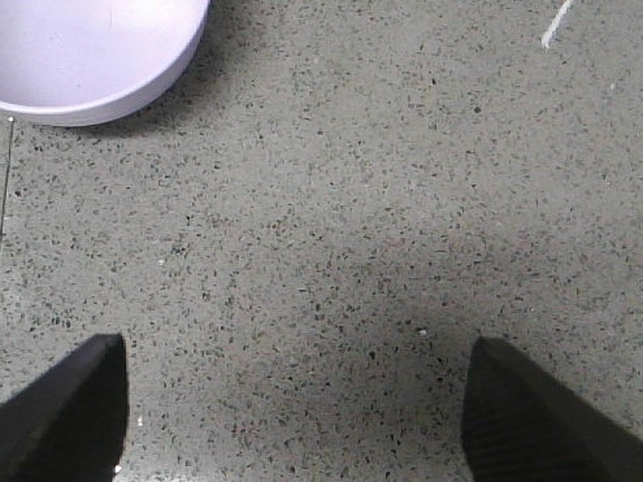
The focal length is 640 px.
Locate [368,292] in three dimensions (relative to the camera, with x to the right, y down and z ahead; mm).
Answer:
(22, 25, 309)

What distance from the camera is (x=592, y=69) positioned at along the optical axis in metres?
0.35

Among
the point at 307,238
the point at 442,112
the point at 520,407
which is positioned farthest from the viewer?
the point at 442,112

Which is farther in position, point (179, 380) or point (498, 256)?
point (498, 256)

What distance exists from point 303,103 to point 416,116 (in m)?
0.06

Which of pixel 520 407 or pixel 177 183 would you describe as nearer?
pixel 520 407

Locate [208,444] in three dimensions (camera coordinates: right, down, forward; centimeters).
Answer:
(-5.0, 9.0, 28.8)

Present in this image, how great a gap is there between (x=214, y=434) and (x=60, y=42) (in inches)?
8.18

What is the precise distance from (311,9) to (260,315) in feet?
0.56

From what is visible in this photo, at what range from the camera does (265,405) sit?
0.29m

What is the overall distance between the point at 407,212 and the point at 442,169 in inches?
1.18

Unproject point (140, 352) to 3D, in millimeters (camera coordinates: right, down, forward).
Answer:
(-83, 51, 296)

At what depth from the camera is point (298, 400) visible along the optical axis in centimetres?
29.5

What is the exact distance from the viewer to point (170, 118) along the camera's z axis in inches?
12.83

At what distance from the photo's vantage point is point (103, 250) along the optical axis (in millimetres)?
307

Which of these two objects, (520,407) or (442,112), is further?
(442,112)

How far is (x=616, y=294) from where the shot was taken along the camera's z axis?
316 mm

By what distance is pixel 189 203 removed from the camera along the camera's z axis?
1.035ft

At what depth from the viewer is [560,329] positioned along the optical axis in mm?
310

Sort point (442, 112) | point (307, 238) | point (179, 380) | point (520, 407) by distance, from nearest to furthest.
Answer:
point (520, 407), point (179, 380), point (307, 238), point (442, 112)

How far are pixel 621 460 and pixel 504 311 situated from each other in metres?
0.24

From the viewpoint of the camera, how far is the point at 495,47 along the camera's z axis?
34.9 centimetres

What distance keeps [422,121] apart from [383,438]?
159 mm
